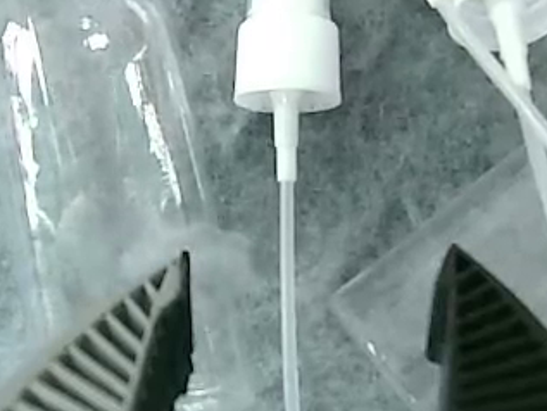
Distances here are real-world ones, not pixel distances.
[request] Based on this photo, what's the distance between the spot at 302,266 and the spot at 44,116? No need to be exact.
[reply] Around 7 cm
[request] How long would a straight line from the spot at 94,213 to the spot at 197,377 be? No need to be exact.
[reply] Around 4 cm
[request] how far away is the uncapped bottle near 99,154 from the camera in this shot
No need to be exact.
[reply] Around 17 cm
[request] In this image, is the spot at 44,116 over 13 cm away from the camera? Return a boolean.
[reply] True
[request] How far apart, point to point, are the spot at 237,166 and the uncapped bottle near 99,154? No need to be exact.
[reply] Around 3 cm
